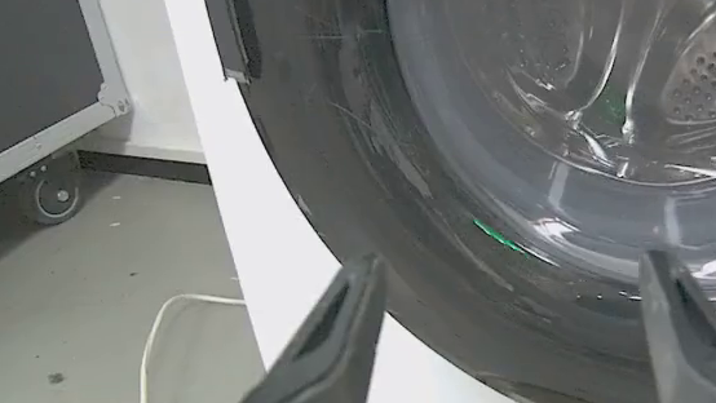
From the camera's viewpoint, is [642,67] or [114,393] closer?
[642,67]

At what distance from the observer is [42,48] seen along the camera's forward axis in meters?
1.15

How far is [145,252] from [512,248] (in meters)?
0.85

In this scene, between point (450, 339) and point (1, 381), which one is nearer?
point (450, 339)

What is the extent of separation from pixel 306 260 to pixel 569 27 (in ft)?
0.84

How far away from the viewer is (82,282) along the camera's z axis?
1087 mm

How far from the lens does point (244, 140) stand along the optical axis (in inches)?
18.21

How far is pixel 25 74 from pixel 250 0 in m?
0.89

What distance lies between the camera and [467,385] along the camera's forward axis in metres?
0.50

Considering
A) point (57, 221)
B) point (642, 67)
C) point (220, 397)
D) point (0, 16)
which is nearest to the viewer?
point (642, 67)

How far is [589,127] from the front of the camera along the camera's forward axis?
1.294ft

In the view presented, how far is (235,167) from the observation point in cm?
47.9

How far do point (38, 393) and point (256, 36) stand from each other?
2.222 feet

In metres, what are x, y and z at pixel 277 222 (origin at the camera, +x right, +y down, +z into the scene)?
(-0.057, 0.017, 0.492)

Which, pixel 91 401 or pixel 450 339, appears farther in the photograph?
pixel 91 401

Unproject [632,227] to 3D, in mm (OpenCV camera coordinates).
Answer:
(176, 17, 386)

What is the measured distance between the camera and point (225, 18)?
37.3 cm

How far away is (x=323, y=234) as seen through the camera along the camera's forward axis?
0.43 m

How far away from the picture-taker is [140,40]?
1.21 meters

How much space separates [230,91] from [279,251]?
0.13 m

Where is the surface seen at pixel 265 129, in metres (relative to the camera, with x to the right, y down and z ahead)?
(-0.054, -0.042, 0.412)

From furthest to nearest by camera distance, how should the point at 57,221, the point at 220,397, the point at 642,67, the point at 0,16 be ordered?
the point at 57,221 > the point at 0,16 > the point at 220,397 > the point at 642,67

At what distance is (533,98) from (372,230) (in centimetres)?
13.4
